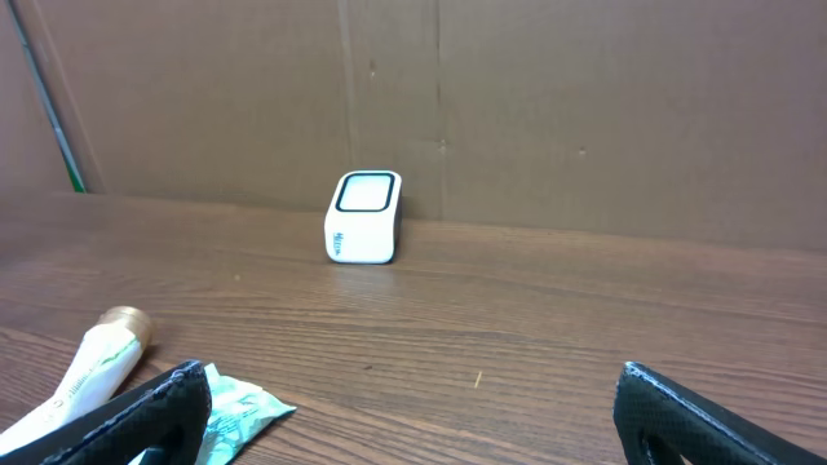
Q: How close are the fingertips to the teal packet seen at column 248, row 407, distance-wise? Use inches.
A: 10 inches.
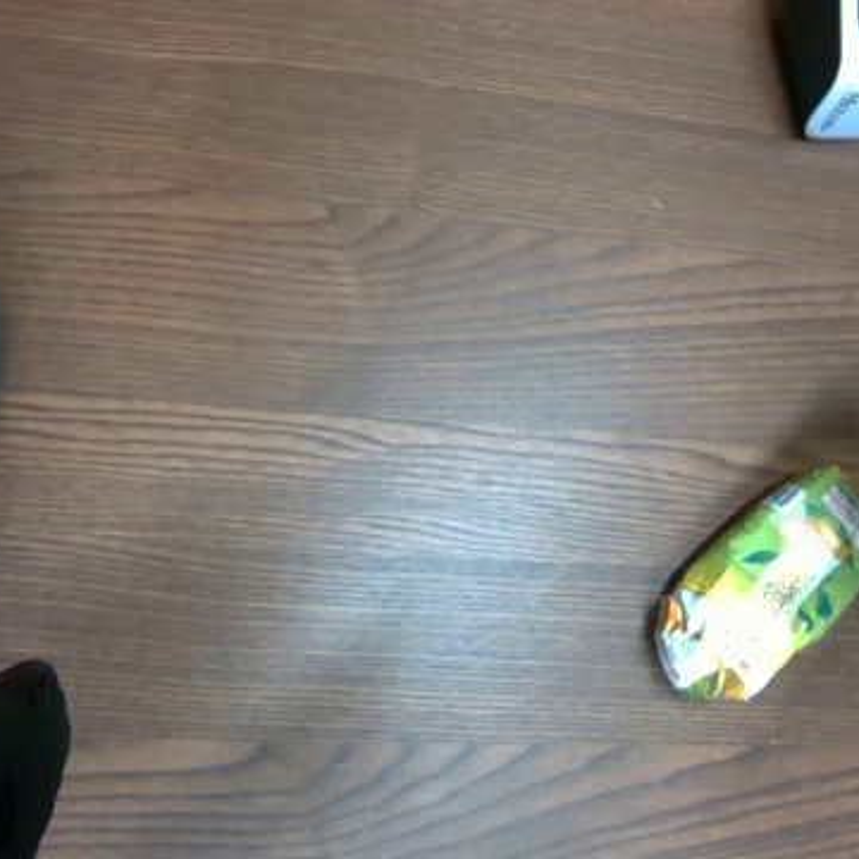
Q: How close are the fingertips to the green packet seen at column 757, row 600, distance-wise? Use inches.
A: 13 inches.
